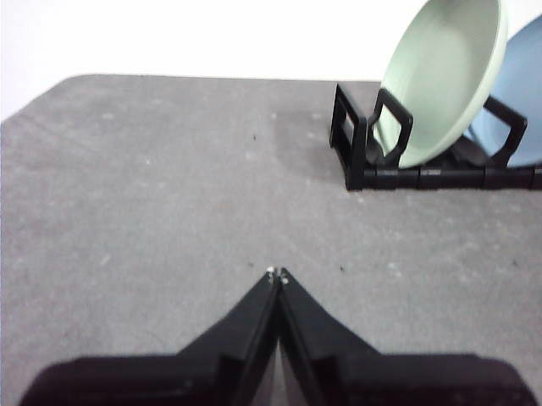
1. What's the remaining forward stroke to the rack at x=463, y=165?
311 mm
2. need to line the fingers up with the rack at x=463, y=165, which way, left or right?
right
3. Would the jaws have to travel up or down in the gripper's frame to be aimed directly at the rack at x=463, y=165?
down
